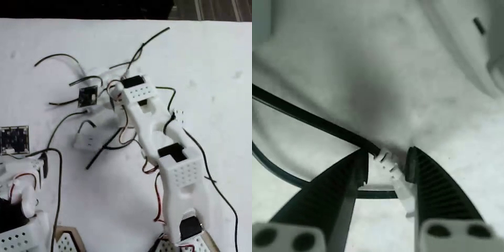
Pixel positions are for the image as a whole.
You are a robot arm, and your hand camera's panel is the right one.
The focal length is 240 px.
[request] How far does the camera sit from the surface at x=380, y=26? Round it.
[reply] approx. 10 centimeters
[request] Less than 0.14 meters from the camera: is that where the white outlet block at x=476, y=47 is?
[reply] yes
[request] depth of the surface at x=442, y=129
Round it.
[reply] approx. 12 centimeters
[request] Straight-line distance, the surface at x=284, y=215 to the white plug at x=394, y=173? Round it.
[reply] approx. 6 centimeters
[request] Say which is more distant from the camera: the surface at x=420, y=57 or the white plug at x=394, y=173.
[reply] the white plug at x=394, y=173
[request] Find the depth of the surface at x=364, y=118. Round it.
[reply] approx. 12 centimeters
